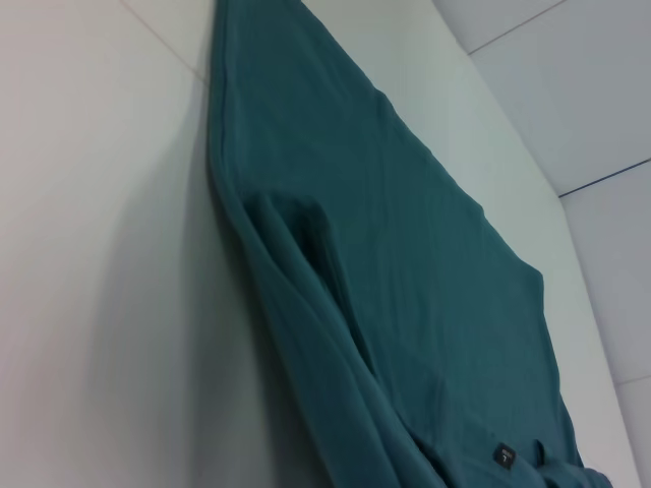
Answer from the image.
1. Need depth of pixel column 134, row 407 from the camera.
Roughly 0.215 meters
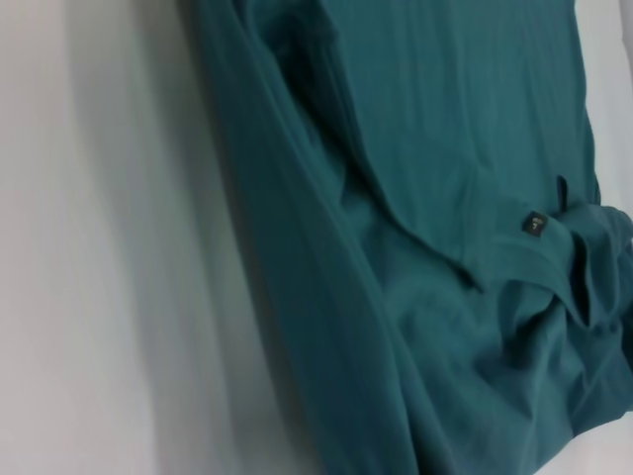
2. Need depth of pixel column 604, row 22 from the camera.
Roughly 0.751 meters
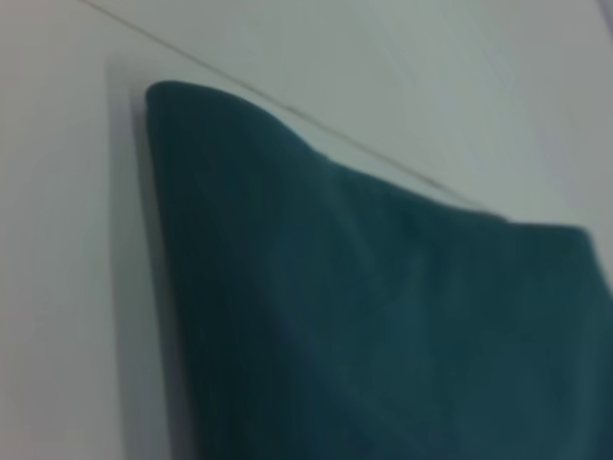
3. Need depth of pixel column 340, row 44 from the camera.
Roughly 0.448 meters
